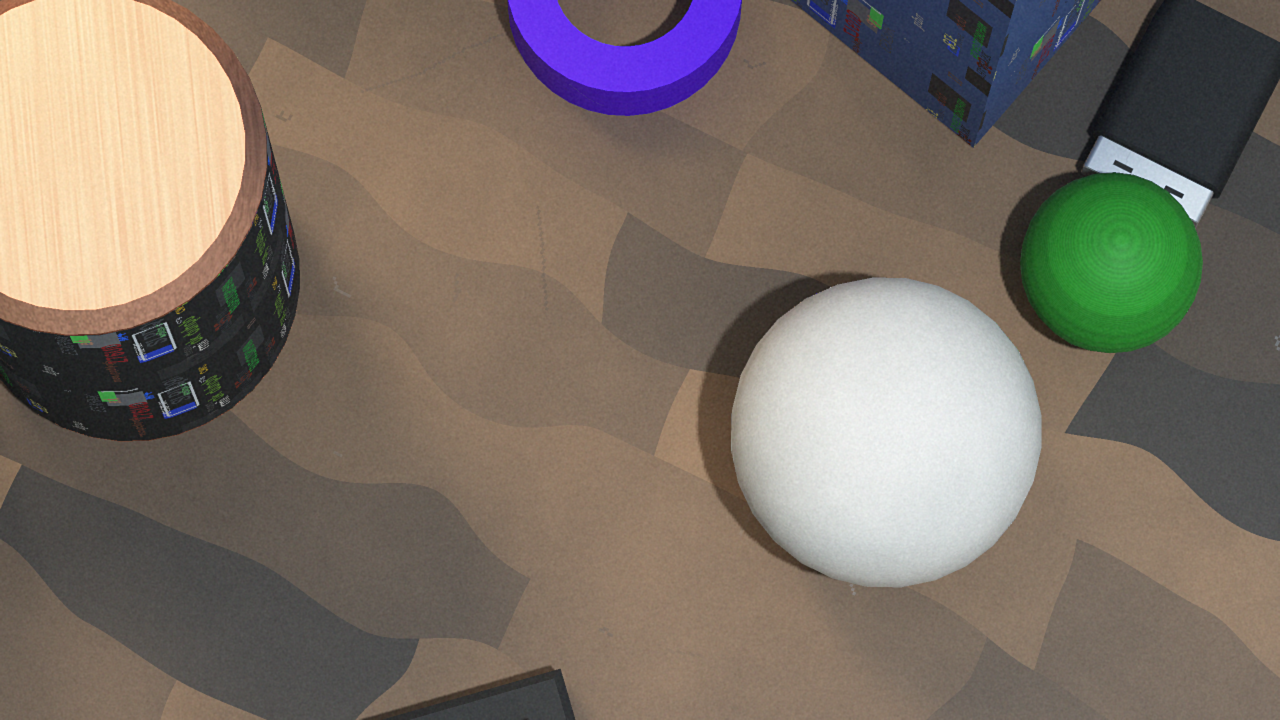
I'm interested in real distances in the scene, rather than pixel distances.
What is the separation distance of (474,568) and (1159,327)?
0.16 m

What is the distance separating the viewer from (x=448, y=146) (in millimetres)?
1026

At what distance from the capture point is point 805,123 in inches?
40.46

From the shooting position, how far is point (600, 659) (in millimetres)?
1000

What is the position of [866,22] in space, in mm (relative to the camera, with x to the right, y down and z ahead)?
(50, -75, 1005)

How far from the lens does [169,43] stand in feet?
3.00

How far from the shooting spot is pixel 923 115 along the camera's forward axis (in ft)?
3.37

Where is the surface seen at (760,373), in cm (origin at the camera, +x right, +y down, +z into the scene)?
(2.5, 0.3, 96.3)

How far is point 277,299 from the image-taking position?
0.98 m

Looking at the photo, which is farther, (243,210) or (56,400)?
(56,400)

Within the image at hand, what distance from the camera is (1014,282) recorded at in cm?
102.0

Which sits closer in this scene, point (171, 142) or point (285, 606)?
point (171, 142)

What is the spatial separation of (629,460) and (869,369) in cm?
8.3

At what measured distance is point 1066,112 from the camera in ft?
3.38

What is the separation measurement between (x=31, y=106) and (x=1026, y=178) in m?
0.24
